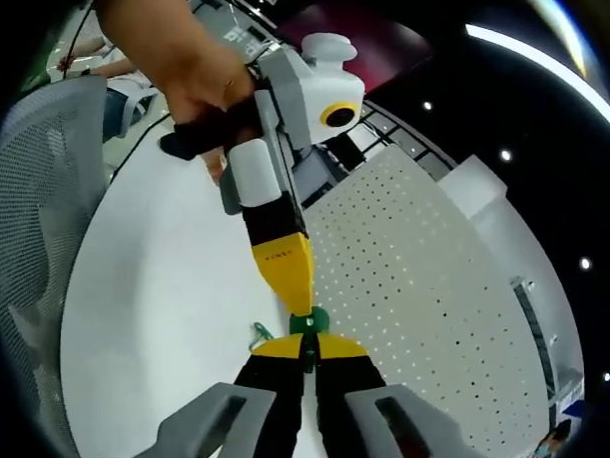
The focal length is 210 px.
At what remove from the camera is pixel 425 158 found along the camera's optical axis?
333.8 centimetres

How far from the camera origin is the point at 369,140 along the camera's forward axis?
14.467ft

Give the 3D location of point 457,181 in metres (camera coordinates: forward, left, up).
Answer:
(2.183, -1.986, 0.642)

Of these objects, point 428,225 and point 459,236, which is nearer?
point 459,236

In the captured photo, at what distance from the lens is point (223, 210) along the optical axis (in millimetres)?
430

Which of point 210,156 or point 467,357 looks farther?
point 467,357

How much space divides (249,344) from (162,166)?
0.37 m

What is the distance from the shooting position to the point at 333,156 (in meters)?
2.77

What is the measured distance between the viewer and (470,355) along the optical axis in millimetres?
192

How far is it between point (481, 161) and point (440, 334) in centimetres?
301.5

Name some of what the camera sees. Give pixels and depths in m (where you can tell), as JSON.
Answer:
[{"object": "grey mesh chair", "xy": [27, 209]}, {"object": "plate", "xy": [426, 309], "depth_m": 0.272}]

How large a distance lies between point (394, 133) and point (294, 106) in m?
4.81

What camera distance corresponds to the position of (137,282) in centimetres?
19.8

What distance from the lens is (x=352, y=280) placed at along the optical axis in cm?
38.1

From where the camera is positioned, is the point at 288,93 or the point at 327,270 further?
the point at 327,270

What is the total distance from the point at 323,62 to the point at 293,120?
2.05 inches

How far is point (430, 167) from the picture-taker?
3221 millimetres

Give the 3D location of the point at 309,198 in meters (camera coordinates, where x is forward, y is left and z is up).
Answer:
(2.478, -0.058, 0.360)
